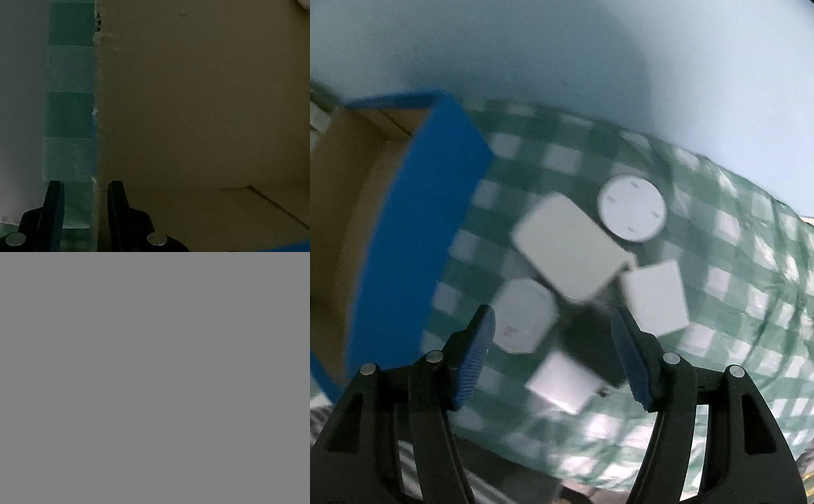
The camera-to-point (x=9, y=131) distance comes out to fifteen centimetres.
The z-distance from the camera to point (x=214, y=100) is seventeen centimetres.
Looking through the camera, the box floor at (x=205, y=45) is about sixteen centimetres away.
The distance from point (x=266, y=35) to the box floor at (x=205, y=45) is five centimetres.
